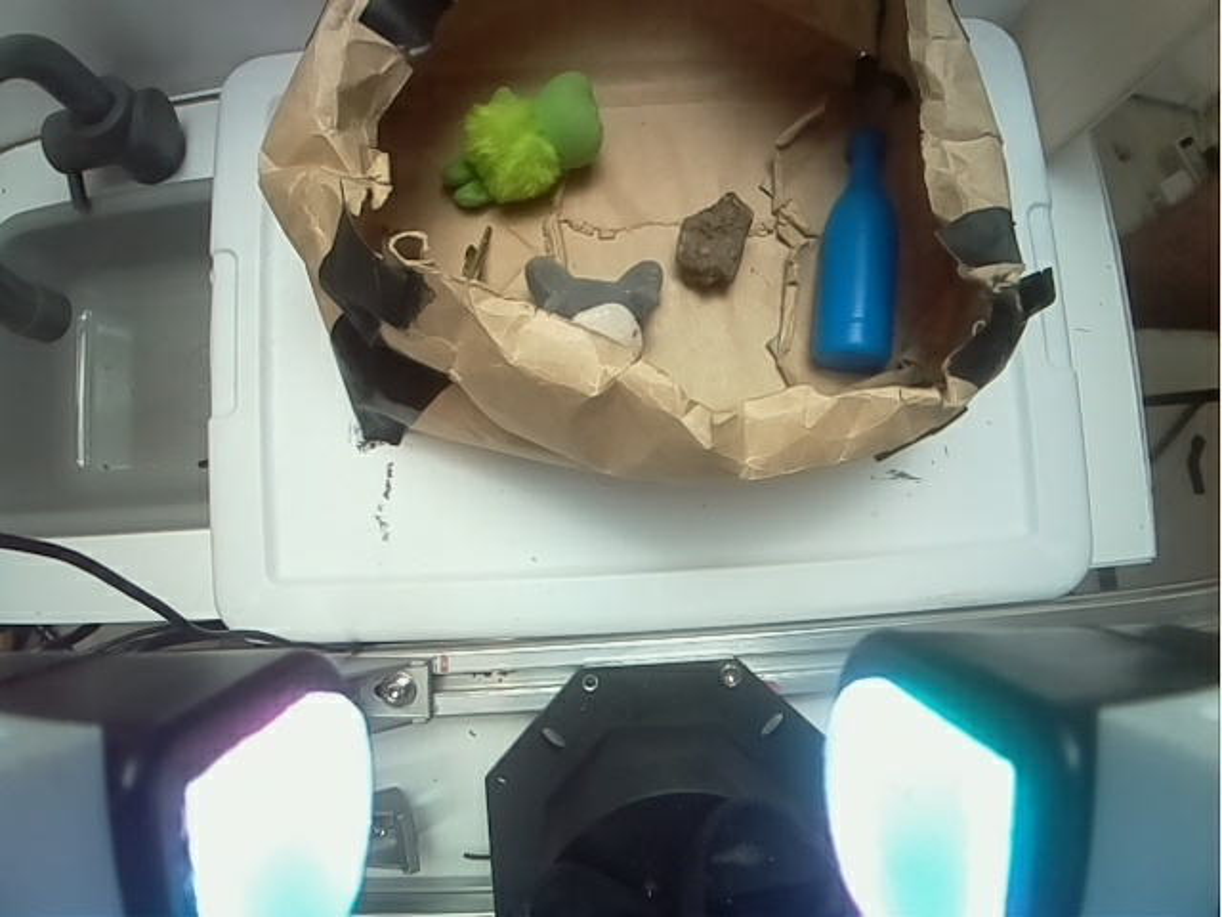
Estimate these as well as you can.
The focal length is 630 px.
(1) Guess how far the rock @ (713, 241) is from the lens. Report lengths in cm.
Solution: 27.6 cm.
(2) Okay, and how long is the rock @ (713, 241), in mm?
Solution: 41 mm.
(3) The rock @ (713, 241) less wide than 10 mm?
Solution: No.
